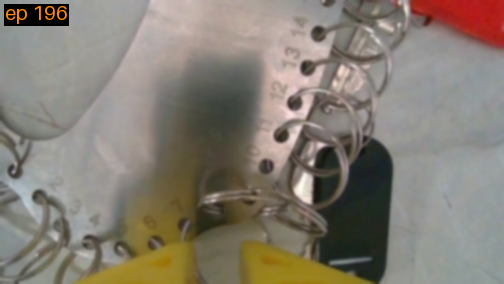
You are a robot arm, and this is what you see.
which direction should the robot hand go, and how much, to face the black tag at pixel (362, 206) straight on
right: 42 millimetres, up: 5 millimetres
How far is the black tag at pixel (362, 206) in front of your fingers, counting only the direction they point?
15 millimetres
